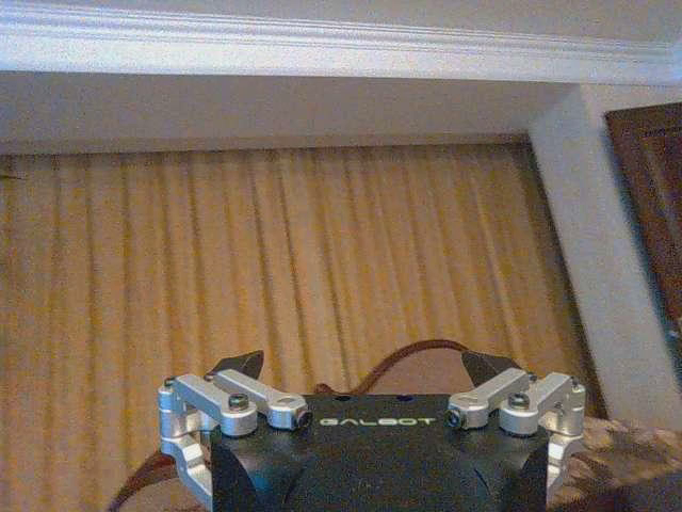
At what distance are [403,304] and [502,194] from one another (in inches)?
31.97

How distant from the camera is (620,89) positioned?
1.650m

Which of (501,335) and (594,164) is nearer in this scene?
(594,164)

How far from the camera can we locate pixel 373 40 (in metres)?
1.440

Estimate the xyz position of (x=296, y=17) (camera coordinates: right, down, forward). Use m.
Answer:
(-0.153, -0.797, 1.365)

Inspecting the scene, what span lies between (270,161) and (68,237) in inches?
34.01

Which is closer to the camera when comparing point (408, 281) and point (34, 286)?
point (34, 286)

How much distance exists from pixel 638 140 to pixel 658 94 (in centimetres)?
41.3

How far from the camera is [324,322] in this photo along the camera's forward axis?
174.6 centimetres

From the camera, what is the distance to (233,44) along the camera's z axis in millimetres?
1314

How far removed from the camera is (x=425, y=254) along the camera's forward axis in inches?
77.58

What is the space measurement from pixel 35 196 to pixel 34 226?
0.122m

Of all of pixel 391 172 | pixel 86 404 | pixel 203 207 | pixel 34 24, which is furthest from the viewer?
pixel 391 172

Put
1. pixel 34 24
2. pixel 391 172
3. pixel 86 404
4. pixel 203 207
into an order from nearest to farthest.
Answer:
pixel 34 24, pixel 86 404, pixel 203 207, pixel 391 172

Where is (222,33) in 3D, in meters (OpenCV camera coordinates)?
(-0.382, -0.716, 1.311)

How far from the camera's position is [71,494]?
141.0 centimetres

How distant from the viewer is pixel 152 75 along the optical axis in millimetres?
1235

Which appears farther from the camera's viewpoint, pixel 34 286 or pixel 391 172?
pixel 391 172

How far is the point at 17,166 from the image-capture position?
1620mm

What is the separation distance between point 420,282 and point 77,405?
1.441 m

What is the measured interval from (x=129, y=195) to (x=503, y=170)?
1.793 metres

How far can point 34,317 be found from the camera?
4.960ft

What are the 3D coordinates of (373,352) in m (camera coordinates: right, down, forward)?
(0.127, 0.388, 1.778)
